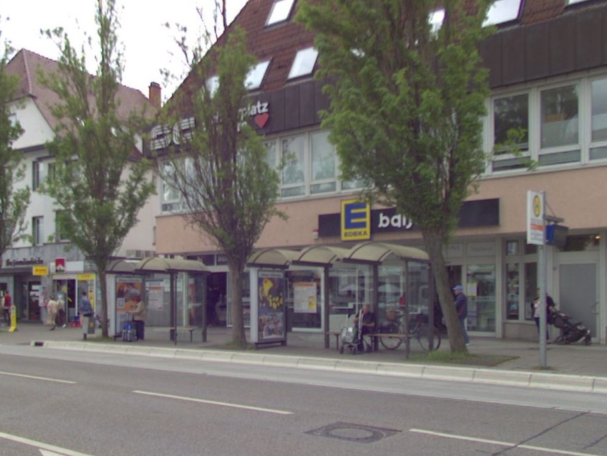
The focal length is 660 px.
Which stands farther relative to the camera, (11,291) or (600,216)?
(11,291)

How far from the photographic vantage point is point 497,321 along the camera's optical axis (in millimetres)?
21490

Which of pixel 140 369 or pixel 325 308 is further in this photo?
pixel 325 308

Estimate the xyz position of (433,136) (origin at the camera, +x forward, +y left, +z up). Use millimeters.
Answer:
(15114, -2733, 1893)

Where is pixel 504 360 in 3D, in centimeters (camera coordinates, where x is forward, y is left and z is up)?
(1523, -436, -287)

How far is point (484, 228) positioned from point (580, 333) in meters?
3.79

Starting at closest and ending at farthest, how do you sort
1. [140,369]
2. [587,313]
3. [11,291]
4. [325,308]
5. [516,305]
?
1. [140,369]
2. [325,308]
3. [587,313]
4. [516,305]
5. [11,291]

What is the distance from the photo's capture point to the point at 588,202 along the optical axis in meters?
18.7

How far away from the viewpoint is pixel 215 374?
42.0 ft

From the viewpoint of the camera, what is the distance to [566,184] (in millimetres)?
19054

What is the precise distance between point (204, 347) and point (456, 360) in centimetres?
790

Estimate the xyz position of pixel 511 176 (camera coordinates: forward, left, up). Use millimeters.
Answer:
(19836, -5715, 1337)

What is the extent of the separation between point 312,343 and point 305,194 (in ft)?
18.5

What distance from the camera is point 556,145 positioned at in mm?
19549

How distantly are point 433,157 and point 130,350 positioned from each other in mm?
9746

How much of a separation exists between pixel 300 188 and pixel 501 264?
718cm

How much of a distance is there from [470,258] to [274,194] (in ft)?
23.1

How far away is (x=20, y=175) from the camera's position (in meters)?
35.3

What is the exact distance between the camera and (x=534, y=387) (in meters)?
12.1

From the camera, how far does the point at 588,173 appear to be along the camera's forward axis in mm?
18799

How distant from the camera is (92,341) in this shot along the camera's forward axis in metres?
21.9

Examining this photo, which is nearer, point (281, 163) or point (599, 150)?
point (599, 150)

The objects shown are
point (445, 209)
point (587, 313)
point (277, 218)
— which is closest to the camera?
point (445, 209)
